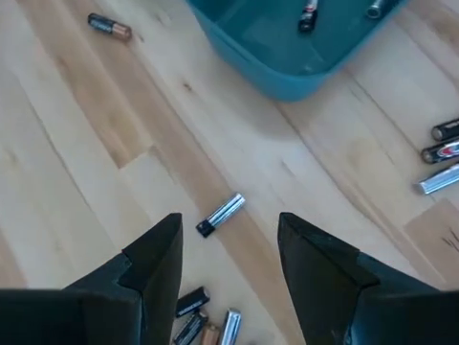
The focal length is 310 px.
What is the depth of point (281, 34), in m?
0.30
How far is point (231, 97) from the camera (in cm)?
29.8
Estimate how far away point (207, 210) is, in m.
0.28
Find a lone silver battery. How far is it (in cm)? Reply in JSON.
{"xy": [220, 215], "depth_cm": 27.4}
